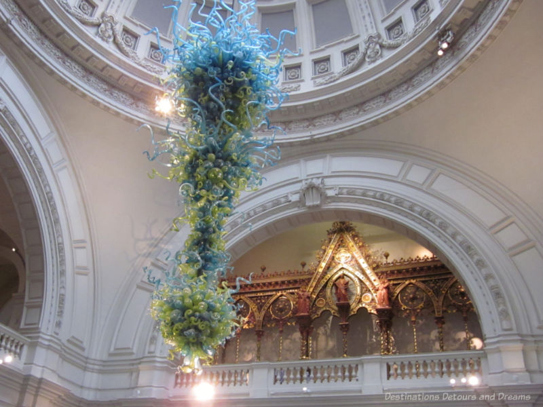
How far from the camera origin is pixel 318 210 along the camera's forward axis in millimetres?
12086

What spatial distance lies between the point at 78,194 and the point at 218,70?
259 inches

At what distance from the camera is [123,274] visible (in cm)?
1211

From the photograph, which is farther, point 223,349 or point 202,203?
point 223,349

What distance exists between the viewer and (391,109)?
1135 cm

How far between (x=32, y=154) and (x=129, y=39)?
3.47 meters

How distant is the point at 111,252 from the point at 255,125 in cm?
684

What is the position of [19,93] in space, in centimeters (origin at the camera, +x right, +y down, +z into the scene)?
(-443, -194, 1016)

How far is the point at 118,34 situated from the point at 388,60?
17.9ft

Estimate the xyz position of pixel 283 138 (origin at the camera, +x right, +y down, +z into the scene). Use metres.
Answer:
(0.26, -1.42, 12.48)

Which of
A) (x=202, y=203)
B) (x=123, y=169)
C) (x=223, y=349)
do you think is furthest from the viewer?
(x=223, y=349)

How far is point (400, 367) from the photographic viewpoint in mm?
10039

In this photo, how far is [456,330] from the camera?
40.8 feet

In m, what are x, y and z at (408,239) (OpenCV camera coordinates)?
(3.34, 0.88, 14.03)

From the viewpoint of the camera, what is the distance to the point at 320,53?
1316cm

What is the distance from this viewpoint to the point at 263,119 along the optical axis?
21.7 ft

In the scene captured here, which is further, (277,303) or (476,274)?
(277,303)

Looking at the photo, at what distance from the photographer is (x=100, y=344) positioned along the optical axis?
11.5 m

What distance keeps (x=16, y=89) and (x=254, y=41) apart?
225 inches

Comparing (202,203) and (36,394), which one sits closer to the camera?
(202,203)

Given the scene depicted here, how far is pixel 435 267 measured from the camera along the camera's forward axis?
12625 millimetres

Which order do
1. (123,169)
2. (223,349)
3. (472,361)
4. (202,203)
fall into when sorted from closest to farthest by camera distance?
1. (202,203)
2. (472,361)
3. (123,169)
4. (223,349)

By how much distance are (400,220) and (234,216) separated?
3475 millimetres
